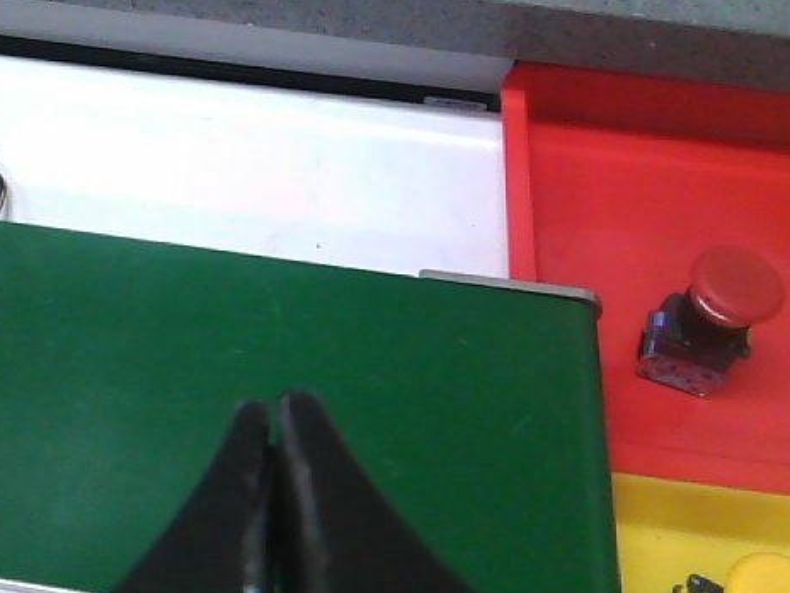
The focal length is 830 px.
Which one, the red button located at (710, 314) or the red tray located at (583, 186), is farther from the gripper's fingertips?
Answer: The red tray
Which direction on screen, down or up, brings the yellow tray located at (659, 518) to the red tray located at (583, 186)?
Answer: Up
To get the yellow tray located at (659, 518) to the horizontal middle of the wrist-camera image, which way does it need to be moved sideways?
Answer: Left
